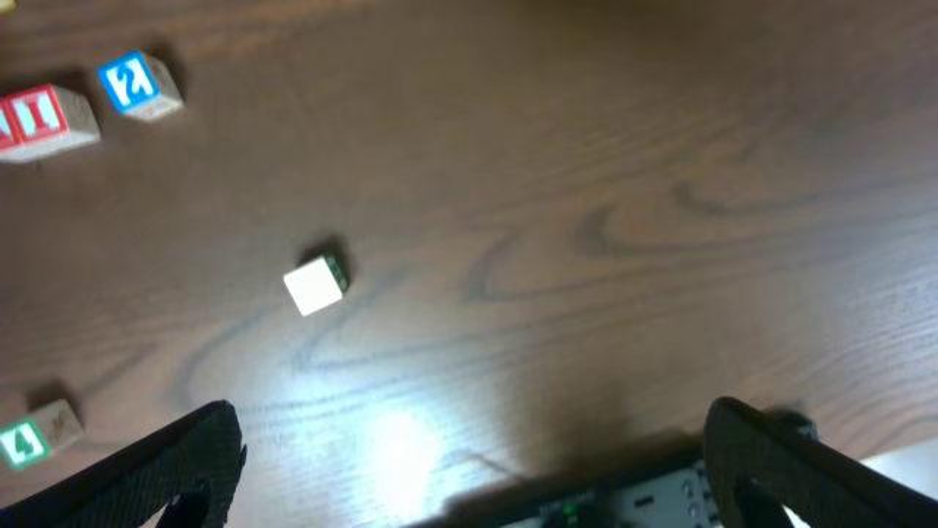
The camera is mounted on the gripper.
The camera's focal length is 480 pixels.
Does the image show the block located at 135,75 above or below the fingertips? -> Above.
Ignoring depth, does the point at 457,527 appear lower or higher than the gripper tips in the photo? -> Lower.
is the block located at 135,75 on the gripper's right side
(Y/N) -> N.
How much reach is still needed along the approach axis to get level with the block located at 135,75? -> 24.4cm.
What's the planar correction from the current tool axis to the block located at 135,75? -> 20.8cm to the left, 5.5cm up.
